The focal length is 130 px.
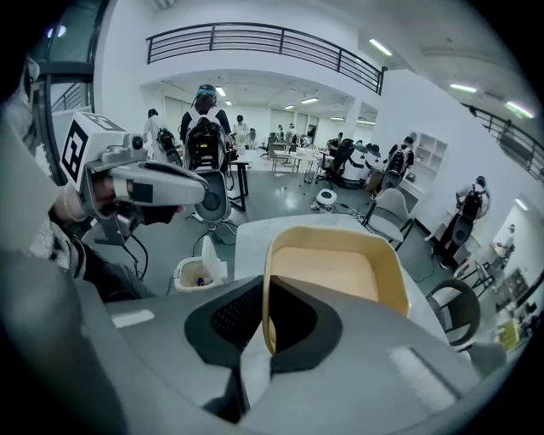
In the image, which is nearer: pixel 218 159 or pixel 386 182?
pixel 218 159

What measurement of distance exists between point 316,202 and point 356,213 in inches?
30.65

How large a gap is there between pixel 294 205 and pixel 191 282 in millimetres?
1753

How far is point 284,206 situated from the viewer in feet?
6.61

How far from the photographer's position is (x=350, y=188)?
2.86 meters

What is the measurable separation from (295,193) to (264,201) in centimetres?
69.6

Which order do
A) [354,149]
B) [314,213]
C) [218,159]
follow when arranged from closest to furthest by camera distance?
[218,159] → [314,213] → [354,149]

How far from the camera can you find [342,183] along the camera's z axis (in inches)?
110.61

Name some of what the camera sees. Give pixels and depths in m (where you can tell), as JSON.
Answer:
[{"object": "container", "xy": [335, 271]}, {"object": "trash bin", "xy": [197, 273], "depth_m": 0.844}]

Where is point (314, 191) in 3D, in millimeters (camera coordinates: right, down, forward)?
(934, -472, 2559)

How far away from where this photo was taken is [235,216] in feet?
5.65

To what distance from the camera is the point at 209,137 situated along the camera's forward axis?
0.82 m

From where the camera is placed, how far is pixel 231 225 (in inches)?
61.31

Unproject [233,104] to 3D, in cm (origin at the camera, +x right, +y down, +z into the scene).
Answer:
(-160.3, -494.6, 466.7)

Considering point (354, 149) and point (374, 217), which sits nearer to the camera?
point (374, 217)

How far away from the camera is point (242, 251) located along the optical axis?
1.388 feet

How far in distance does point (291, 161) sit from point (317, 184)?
1286 mm

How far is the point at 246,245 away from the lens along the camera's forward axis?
0.45 m
